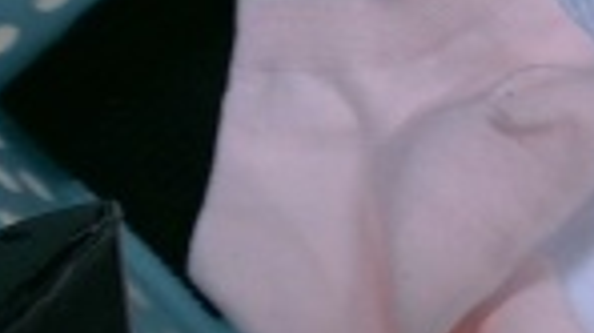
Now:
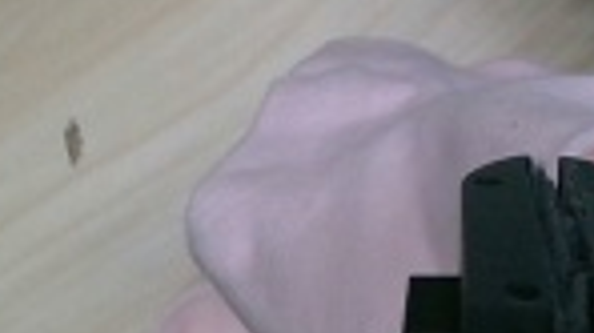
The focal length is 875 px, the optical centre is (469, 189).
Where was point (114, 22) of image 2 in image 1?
out of view
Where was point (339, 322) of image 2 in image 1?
out of view
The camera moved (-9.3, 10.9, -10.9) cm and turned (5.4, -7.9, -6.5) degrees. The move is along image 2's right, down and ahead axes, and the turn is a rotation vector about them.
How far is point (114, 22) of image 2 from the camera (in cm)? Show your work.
Same point in image 1: out of view, so can't triangulate
Estimated depth ≈ 30.7 cm
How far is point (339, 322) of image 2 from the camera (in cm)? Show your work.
Same point in image 1: out of view, so can't triangulate
Estimated depth ≈ 16.1 cm
